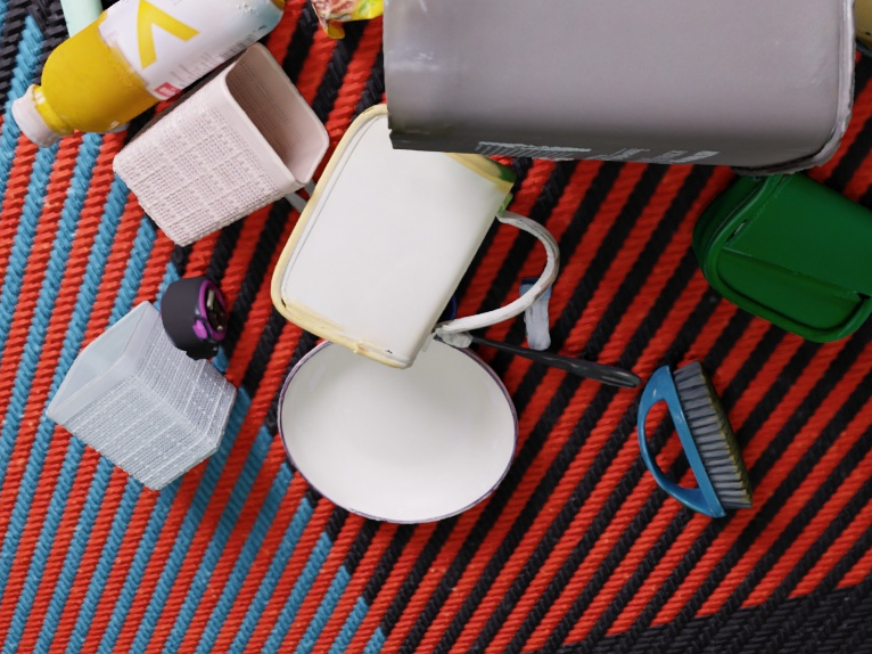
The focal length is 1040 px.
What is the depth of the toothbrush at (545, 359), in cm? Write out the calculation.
Edges: (470, 341), (639, 382)
Real size parallel to the image plane ≈ 13.2 cm
Size in pixels = √((639 - 470)² + (382 - 341)²) = 174 px
Depth = focal length × real size / size in pixels = 1040 × 13.2 / 174 = 78.9 cm
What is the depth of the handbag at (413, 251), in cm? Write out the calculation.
Edges: (315, 183), (540, 297)
Real size parallel to the image plane ≈ 17.7 cm
Size in pixels = √((540 - 315)² + (297 - 183)²) = 252 px
Depth = focal length × real size / size in pixels = 1040 × 17.7 / 252 = 73.0 cm
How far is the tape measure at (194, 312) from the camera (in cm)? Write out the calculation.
Edges: (195, 276), (195, 359)
Real size parallel to the image plane ≈ 6.4 cm
Size in pixels = 359 - 276 = 83 px
Depth = focal length × real size / size in pixels = 1040 × 6.4 / 83 = 80.2 cm
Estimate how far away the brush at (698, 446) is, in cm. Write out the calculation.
Edges: (662, 366), (715, 518)
Real size parallel to the image plane ≈ 12.6 cm
Size in pixels = √((715 - 662)² + (518 - 366)²) = 161 px
Depth = focal length × real size / size in pixels = 1040 × 12.6 / 161 = 81.4 cm
